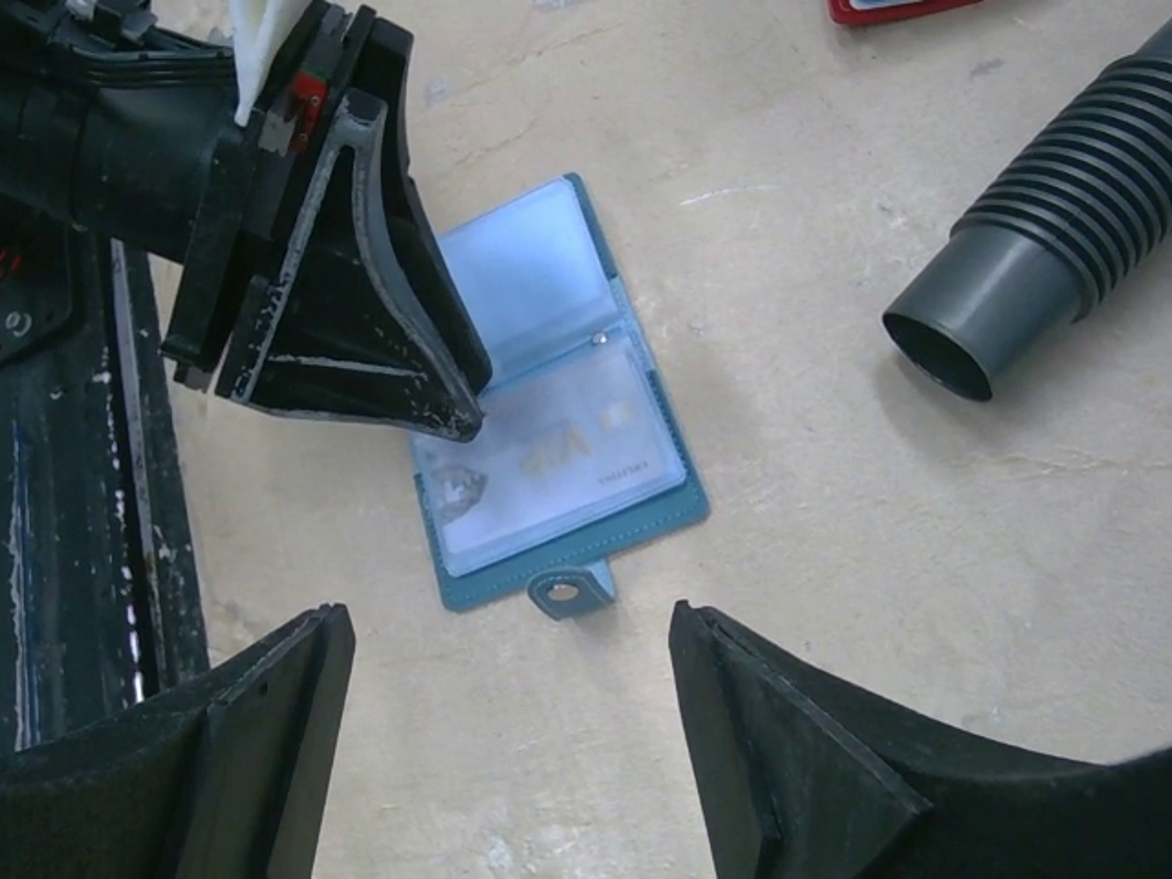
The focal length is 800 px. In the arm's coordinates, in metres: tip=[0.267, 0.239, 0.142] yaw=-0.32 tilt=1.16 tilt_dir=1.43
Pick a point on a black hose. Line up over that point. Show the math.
Black hose: pixel (1150, 136)
Spot straight below the gripper: (661, 698)
Gap right in the picture ≈ 0.156 m
Gap up in the picture ≈ 0.136 m
Picture right, in the arm's axes = (cos(yaw), sin(yaw)) = (cos(-0.32), sin(-0.32)) = (0.949, -0.315)
Picture up, in the arm's axes = (-sin(yaw), cos(yaw)) = (0.315, 0.949)
Move = gap right · picture right + gap up · picture up = 0.156 · (0.949, -0.315) + 0.136 · (0.315, 0.949) = (0.191, 0.080) m
Goal = tip + move = (0.267, 0.239) + (0.191, 0.080) = (0.458, 0.319) m
Length of the move = √(0.191² + 0.080²) = 0.207 m
Lined up already (within 0.02 m)? 0.207 ≥ 0.02, so no
